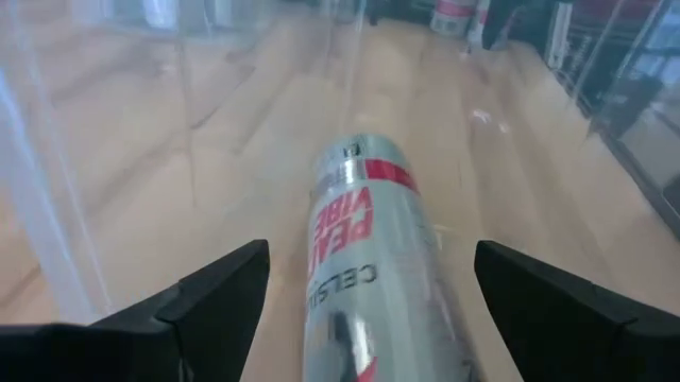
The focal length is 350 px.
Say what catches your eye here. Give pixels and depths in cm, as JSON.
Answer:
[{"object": "silver can", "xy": [356, 264], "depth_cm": 11.3}]

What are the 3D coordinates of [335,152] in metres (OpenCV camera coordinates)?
(-0.004, -0.021, 0.172)

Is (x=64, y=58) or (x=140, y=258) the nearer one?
(x=140, y=258)

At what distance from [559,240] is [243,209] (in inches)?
8.12

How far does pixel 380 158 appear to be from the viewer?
6.41 inches

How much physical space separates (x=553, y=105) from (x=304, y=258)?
1.155 ft

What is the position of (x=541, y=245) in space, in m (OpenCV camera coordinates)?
(0.127, 0.033, 0.219)

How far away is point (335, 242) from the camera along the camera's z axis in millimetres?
125

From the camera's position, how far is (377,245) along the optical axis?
119 millimetres

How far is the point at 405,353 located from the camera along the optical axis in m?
0.088

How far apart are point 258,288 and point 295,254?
10.2cm

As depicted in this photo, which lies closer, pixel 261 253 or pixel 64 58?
pixel 261 253

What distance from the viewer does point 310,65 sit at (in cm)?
39.3

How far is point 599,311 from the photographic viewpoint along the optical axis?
62mm

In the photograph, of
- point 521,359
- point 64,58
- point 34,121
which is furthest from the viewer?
point 64,58

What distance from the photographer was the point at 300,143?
0.274 metres

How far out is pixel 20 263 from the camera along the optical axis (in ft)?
0.558

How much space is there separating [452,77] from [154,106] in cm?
32.2
